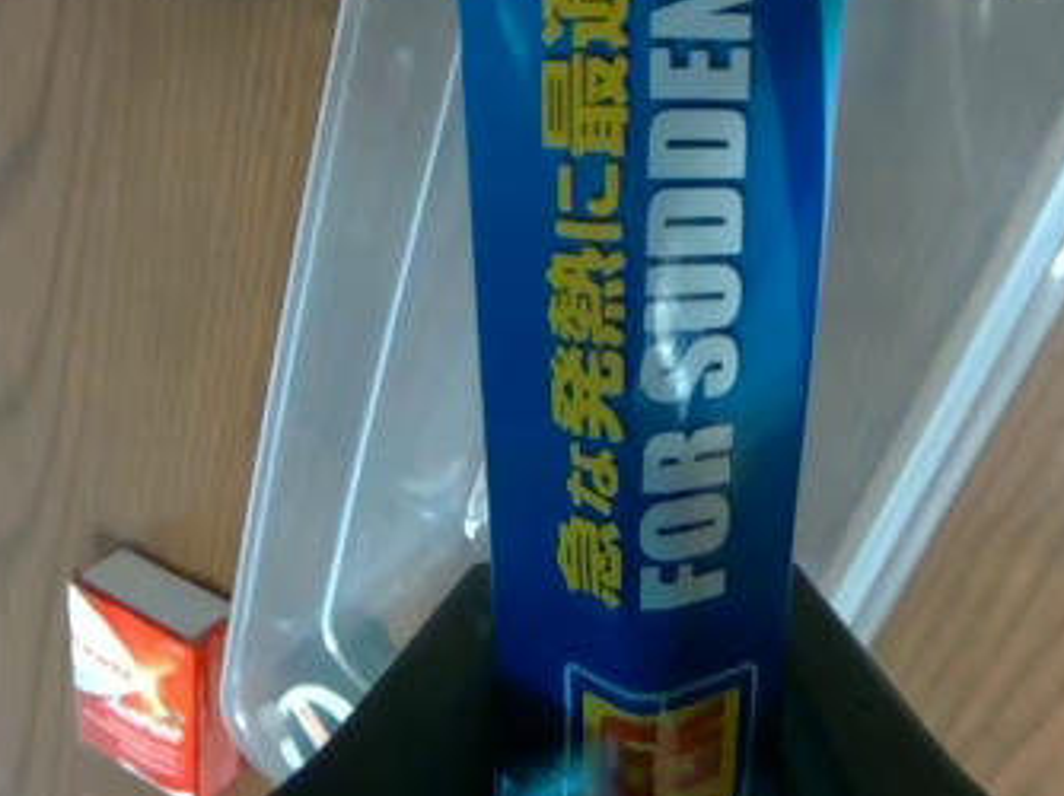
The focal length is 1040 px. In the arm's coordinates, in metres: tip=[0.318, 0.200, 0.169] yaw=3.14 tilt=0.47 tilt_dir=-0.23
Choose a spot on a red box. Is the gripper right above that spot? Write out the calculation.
Red box: at (144, 616)
Going straight down, the gripper lands at: (969, 196)
Gap right in the picture ≈ -0.286 m
Gap up in the picture ≈ -0.194 m
Picture right, in the arm's axes = (cos(yaw), sin(yaw)) = (cos(3.14), sin(3.14)) = (-1.000, 0.002)
Picture up, in the arm's axes = (-sin(yaw), cos(yaw)) = (-0.002, -1.000)
Move = gap right × picture right + gap up × picture up = -0.286 × (-1.000, 0.002) + (-0.194) × (-0.002, -1.000) = (0.286, 0.193) m
Goal = tip + move = (0.318, 0.200) + (0.286, 0.193) = (0.604, 0.393) m
Distance to move = √(0.286² + 0.193²) = 0.345 m
Lined up (within 0.02 m)? 0.345 ≥ 0.02, so no
